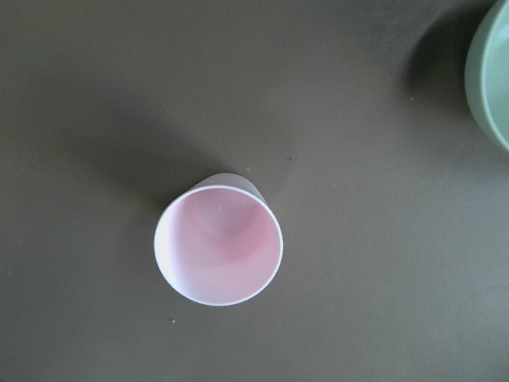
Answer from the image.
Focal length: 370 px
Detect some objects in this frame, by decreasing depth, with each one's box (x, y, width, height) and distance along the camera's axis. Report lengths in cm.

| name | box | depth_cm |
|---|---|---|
| pink plastic cup | [154, 173, 129, 133] | 29.4 |
| light green bowl | [465, 0, 44, 151] | 26.9 |

